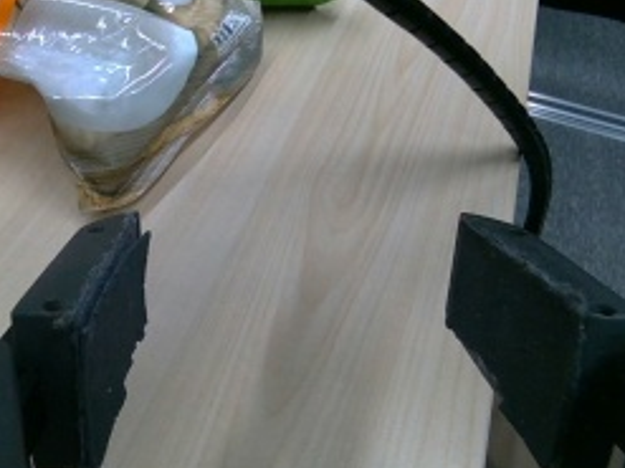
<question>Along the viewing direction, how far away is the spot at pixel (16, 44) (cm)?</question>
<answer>It's about 22.7 centimeters away.</answer>
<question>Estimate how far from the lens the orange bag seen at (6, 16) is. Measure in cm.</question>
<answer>Around 23.0 centimeters.</answer>
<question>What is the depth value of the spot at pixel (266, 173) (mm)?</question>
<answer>Roughly 245 millimeters from the viewpoint.</answer>
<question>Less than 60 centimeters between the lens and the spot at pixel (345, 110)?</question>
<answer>Yep.</answer>
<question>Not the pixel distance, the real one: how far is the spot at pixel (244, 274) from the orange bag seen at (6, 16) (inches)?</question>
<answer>It's about 6.3 inches.</answer>
